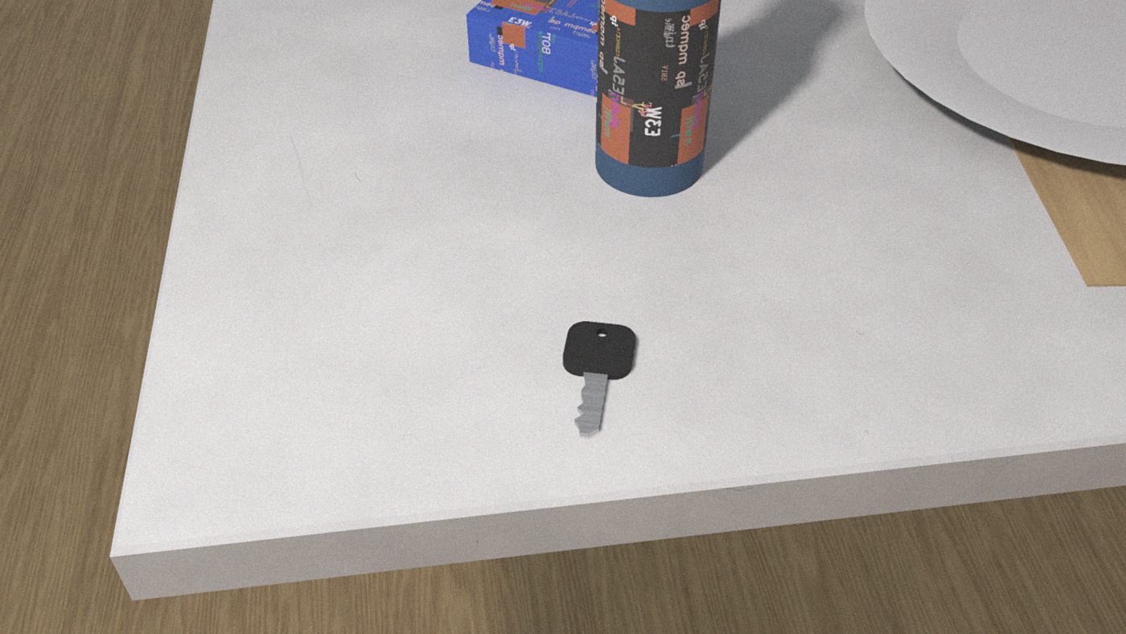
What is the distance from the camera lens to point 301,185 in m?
0.456

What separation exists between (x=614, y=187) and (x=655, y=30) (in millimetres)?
77

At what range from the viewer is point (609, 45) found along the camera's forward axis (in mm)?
412

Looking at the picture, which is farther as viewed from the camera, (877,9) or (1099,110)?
(877,9)

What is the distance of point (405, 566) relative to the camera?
35.4 centimetres

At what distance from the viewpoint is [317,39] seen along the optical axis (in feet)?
1.767

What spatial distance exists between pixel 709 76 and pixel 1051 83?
18.2cm

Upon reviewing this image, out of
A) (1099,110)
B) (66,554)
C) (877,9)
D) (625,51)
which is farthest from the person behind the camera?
(66,554)

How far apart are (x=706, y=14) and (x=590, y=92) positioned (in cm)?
10.9

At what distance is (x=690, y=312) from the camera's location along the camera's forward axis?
1.317 feet

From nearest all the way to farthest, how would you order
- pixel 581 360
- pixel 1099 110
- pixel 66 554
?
pixel 581 360
pixel 1099 110
pixel 66 554

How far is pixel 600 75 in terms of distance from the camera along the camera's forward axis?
42.7 cm

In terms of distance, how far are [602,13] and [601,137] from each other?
0.179 ft

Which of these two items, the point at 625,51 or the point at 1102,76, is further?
the point at 1102,76

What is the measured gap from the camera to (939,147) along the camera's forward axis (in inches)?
18.64

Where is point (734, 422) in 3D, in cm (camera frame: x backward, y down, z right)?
(-36.4, 3.5, 5.7)

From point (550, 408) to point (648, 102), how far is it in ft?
0.418

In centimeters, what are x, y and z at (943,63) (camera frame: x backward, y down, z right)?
(-49.9, -11.5, 17.3)

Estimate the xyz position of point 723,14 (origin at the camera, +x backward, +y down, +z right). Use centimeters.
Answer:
(-55.4, -15.2, 8.1)

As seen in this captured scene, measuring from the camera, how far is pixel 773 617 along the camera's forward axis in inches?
49.28

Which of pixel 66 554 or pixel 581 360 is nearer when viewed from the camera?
pixel 581 360

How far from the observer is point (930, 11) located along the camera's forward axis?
53.4 centimetres

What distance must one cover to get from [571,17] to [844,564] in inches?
38.01
